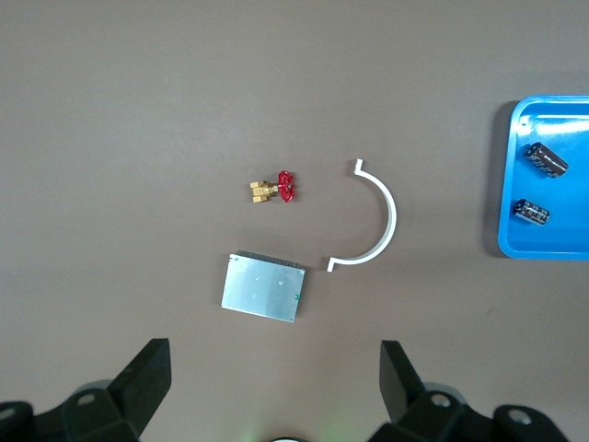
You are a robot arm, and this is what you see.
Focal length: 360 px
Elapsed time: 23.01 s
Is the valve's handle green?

No, it's red.

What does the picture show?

A robot's gripper is over a grey surface with a brass valve, a curved white handle, a silver metal box and a blue tray holding two dark cylinders.

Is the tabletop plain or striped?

Plain

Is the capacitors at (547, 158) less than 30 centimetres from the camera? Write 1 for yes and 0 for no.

0

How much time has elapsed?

23.01 seconds

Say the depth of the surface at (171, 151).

About 61.9 centimetres.

